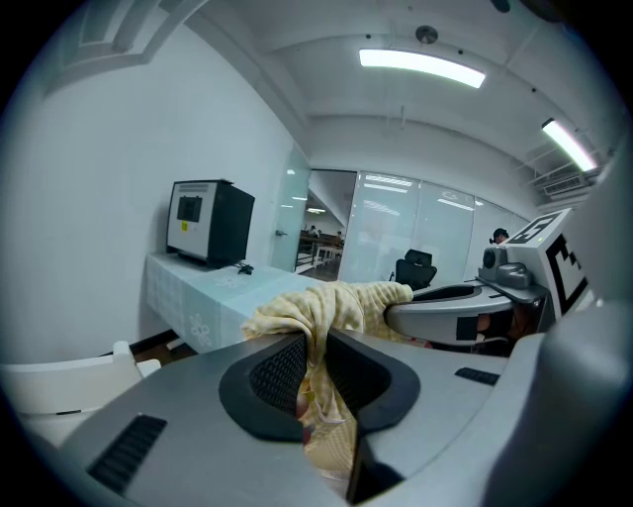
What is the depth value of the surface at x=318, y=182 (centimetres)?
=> About 295.2 cm
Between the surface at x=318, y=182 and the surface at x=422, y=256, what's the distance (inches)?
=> About 94.5 in
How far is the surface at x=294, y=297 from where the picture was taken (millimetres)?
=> About 113 mm
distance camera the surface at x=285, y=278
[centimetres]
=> About 89.9 cm
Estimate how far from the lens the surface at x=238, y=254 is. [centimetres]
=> About 97.4 cm
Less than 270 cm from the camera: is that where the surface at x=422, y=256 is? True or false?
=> True
